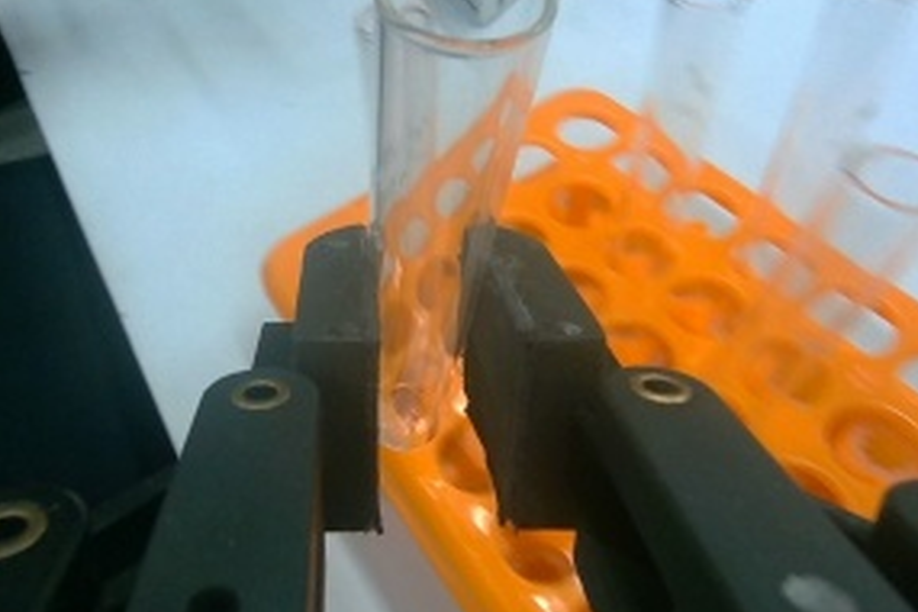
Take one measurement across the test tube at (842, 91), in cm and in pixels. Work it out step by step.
True size ≈ 1.5 cm
Opposite edges: (804, 74), (877, 107)
Apparent size = √((877 − 804)² + (107 − 74)²) = 80 px
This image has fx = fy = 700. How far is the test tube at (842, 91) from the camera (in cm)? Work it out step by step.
Distance = focal length × true size ÷ apparent size = 700 × 1.5 ÷ 80 = 13.1 cm
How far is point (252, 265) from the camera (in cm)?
26.5
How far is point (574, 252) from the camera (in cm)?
18.3
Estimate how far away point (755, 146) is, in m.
0.263
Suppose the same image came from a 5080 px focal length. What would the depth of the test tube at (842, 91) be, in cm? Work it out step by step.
Distance = focal length × true size ÷ apparent size = 5080 × 1.5 ÷ 80 = 95.2 cm
